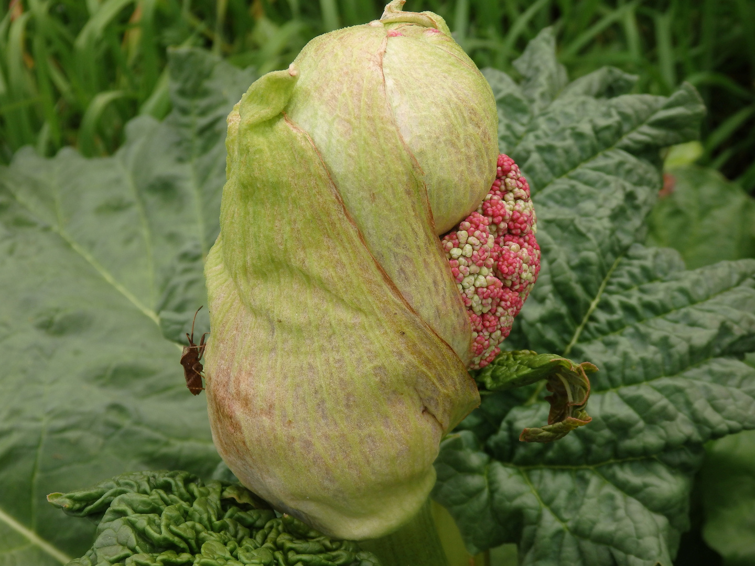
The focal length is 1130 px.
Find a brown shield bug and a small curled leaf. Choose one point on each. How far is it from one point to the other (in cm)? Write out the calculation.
Brown shield bug: at (193, 360), depth ≈ 26.9 cm
Small curled leaf: at (557, 383), depth ≈ 25.1 cm
Gap in the image plane ≈ 8.4 cm
Depth gap = 26.9 - 25.1 = 1.8 cm
Distance = √(gap in the image plane² + depth gap²) = √(8.4² + 1.8²) = 8.6 cm
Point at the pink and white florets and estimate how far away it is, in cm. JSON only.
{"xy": [495, 260], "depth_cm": 24.8}
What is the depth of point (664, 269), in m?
0.31
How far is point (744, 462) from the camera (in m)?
0.34
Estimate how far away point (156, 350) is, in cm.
33.8
